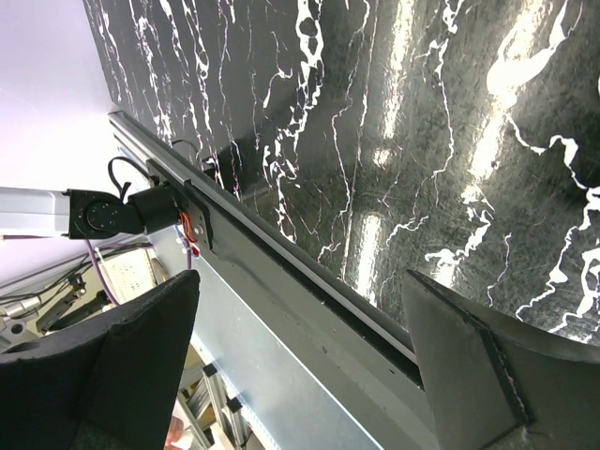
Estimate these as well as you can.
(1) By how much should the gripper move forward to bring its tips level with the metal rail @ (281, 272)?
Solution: 0.132 metres from the fingertips.
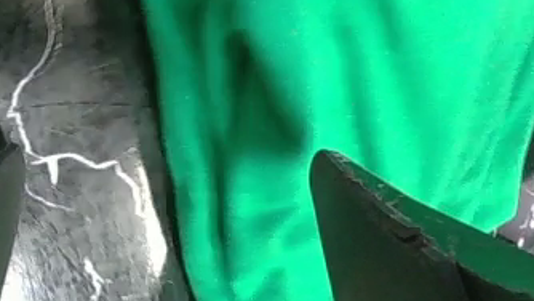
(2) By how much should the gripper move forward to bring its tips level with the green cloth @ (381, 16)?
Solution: 0.051 metres from the fingertips.
